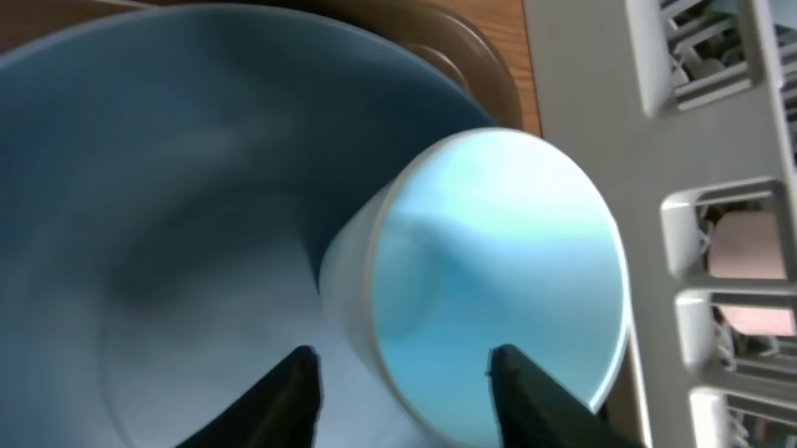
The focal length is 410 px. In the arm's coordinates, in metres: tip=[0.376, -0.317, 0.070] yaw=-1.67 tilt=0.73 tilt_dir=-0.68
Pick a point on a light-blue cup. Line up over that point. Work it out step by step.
Light-blue cup: at (475, 265)
Spot straight below the gripper: (319, 332)
Offset right in the image ≈ 0.050 m
Offset up in the image ≈ 0.026 m
Image right, in the arm's axes = (cos(yaw), sin(yaw)) = (cos(-1.67), sin(-1.67)) = (-0.099, -0.995)
Image up, in the arm's axes = (-sin(yaw), cos(yaw)) = (0.995, -0.099)
Move = offset right × image right + offset up × image up = 0.050 × (-0.099, -0.995) + 0.026 × (0.995, -0.099) = (0.021, -0.052) m
Goal = tip + move = (0.376, -0.317) + (0.021, -0.052) = (0.397, -0.369) m
Length of the move = √(0.021² + (-0.052)²) = 0.056 m
Lined up already (within 0.02 m)? 0.056 ≥ 0.02, so no
